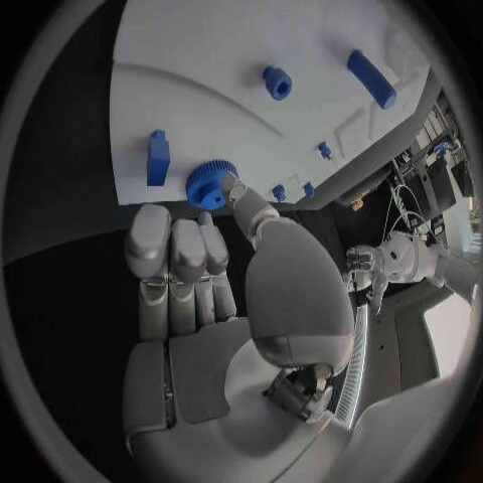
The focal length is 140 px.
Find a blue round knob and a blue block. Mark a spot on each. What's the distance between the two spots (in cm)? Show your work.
Blue round knob: pixel (203, 185), depth ≈ 13.0 cm
Blue block: pixel (158, 158), depth ≈ 6.8 cm
Gap in the image plane ≈ 1.4 cm
Depth gap = 13.0 − 6.8 = 6.2 cm
Straight-line distance = √(gap in the image plane² + depth gap²) = √(1.4² + 6.2²) = 6.4 cm
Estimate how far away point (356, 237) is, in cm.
198.4
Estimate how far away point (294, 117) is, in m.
0.09
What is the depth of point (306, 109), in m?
0.09
